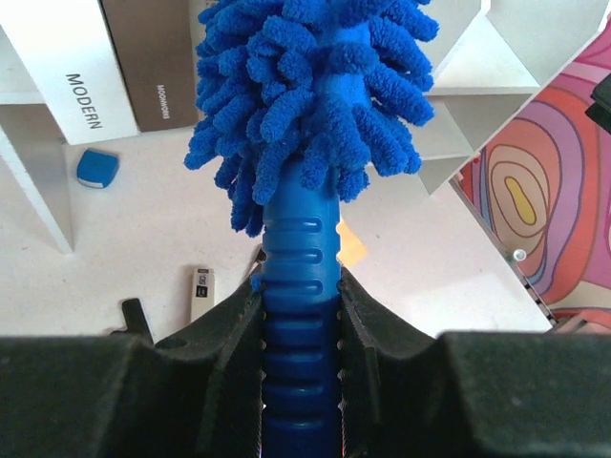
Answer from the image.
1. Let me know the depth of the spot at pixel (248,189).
11.8 cm
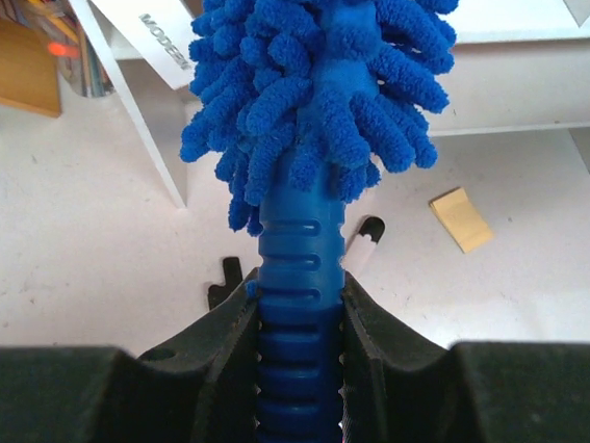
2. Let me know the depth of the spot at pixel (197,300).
47.3 cm
